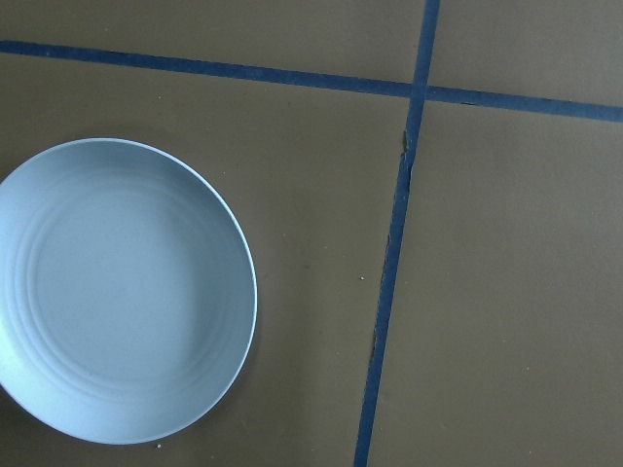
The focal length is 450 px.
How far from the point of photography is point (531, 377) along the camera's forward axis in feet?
1.077

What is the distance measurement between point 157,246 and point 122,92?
12.1cm

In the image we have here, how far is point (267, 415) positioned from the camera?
0.349 m

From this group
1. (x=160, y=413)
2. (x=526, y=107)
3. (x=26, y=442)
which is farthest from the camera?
(x=26, y=442)

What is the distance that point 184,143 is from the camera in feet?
1.123

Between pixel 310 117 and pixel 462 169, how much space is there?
117 millimetres

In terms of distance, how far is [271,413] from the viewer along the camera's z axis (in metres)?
0.349

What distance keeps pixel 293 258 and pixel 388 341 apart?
95 millimetres

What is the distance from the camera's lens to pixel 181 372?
0.344 m

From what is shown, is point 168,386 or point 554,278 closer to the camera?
point 554,278

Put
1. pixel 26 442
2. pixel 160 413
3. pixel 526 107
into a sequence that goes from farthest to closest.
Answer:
pixel 26 442
pixel 160 413
pixel 526 107

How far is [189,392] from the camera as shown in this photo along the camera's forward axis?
0.338m

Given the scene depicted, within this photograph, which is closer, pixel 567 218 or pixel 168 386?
pixel 567 218

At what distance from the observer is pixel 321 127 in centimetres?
33.1

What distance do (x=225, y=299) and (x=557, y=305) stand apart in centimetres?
24.2

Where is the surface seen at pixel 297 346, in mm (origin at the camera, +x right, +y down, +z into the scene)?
(-12, 88, 344)

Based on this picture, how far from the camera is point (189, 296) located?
343 millimetres

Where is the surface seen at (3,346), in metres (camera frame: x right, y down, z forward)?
(-0.236, 0.088, 0.342)

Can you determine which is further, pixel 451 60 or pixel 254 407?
pixel 254 407

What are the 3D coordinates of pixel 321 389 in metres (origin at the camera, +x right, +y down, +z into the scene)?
(0.007, 0.120, 0.343)

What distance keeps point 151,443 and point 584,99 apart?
41.5cm

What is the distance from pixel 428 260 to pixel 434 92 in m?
0.121

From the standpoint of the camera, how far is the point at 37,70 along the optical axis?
0.348m
